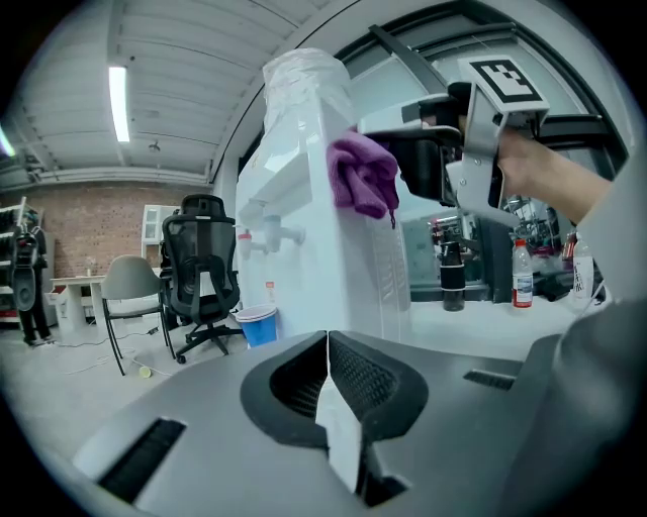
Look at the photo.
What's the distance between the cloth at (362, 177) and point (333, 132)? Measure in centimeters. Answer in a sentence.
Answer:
In the real scene, the cloth at (362, 177) and point (333, 132) are separated by 9 cm, point to point.
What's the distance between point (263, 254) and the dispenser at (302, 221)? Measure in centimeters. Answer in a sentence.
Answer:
In the real scene, point (263, 254) and the dispenser at (302, 221) are separated by 13 cm, point to point.
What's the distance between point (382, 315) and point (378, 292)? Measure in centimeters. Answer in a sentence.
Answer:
In the real scene, point (382, 315) and point (378, 292) are separated by 4 cm, point to point.
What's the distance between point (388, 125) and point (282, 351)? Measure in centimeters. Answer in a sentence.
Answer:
In the real scene, point (388, 125) and point (282, 351) are separated by 20 cm, point to point.
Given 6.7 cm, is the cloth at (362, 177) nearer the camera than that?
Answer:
No.
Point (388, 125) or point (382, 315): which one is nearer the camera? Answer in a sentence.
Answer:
Measured from the camera, the closer of point (388, 125) and point (382, 315) is point (388, 125).
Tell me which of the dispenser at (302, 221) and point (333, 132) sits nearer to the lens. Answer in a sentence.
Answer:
Out of the dispenser at (302, 221) and point (333, 132), closest to the camera is point (333, 132).
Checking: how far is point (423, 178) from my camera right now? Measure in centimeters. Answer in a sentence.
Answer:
Along the camera's viewing axis, point (423, 178) is 14 cm out.
